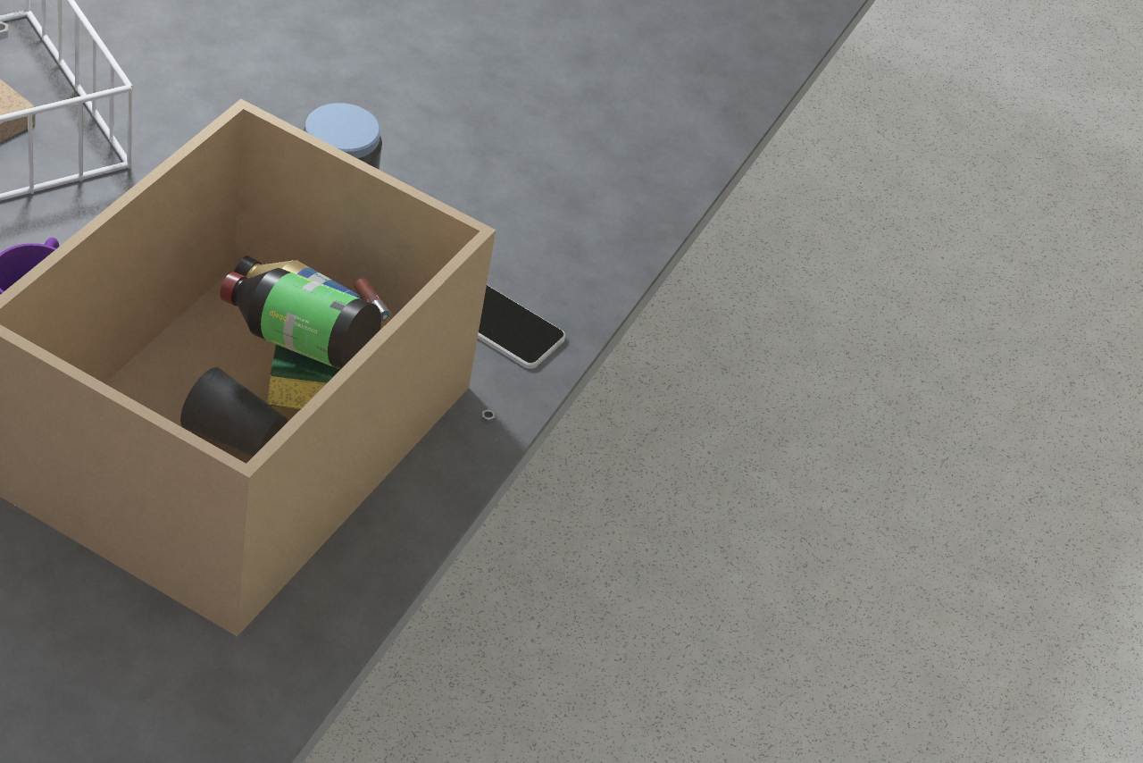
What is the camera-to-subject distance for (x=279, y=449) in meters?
1.95

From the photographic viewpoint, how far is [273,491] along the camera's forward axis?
1983mm

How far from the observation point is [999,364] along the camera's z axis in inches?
134.71

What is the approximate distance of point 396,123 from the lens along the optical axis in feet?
8.56

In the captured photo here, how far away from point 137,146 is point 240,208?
239 millimetres

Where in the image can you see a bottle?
(303, 314)

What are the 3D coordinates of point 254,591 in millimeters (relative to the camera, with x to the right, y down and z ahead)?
(-287, 191, 2059)

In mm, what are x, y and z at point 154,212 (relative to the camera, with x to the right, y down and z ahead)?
(-400, -163, 2183)

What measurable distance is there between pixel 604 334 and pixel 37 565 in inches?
25.85

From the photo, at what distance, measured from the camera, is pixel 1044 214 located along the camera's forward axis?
3.69m

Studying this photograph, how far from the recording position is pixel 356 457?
6.996ft

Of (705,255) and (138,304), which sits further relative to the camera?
(705,255)

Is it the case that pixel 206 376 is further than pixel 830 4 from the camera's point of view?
No

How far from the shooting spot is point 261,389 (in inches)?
90.00

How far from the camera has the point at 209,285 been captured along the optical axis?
236.8 cm

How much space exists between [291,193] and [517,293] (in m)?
0.29

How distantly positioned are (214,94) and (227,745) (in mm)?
894

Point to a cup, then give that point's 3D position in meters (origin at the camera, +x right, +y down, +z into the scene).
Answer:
(229, 413), at (-0.328, 0.030, 2.180)

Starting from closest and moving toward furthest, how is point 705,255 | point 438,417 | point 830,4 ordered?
point 438,417
point 830,4
point 705,255
